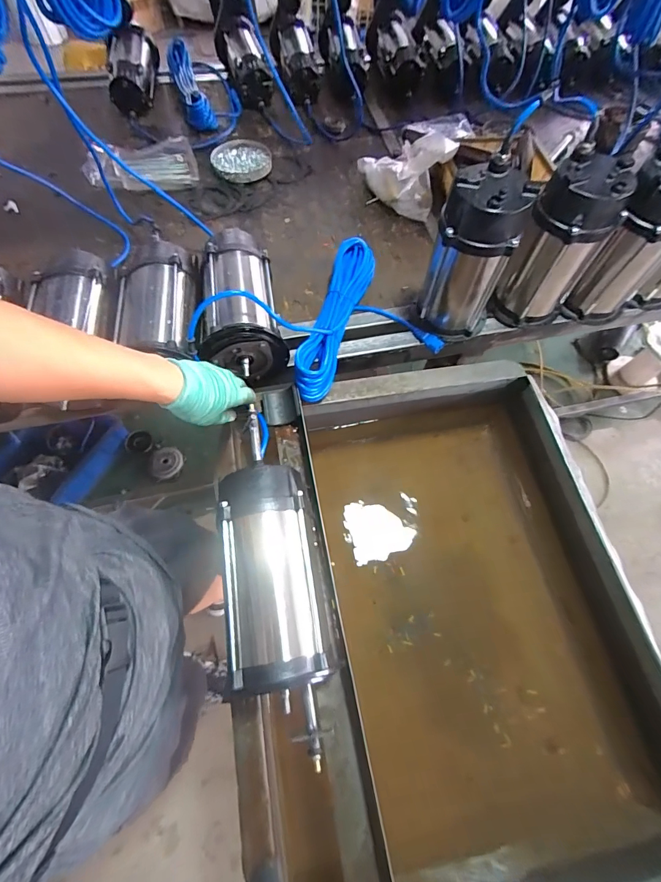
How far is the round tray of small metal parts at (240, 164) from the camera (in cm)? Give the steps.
Opposite edges: (210, 161), (272, 161)
Physical size ≈ 15.1 cm
Size in the image = 272 - 210 = 62 px
Focal length ≈ 390 px
Depth = focal length * physical size / size in the image = 390 * 15.1 / 62 = 95.0 cm
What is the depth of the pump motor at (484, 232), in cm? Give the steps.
Opposite edges: (510, 151), (437, 334)
Physical size ≈ 32.9 cm
Size in the image = sqrt((510 - 437)^2 + (334 - 151)^2) = 197 px
Depth = focal length * physical size / size in the image = 390 * 32.9 / 197 = 65.1 cm
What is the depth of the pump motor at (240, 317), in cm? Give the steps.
Opposite edges: (221, 231), (255, 386)
Physical size ≈ 27.4 cm
Size in the image = sqrt((255 - 221)^2 + (386 - 231)^2) = 159 px
Depth = focal length * physical size / size in the image = 390 * 27.4 / 159 = 67.2 cm
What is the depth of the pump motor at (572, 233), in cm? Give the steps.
Opposite edges: (615, 157), (504, 324)
Physical size ≈ 34.3 cm
Size in the image = sqrt((615 - 504)^2 + (324 - 157)^2) = 201 px
Depth = focal length * physical size / size in the image = 390 * 34.3 / 201 = 66.6 cm
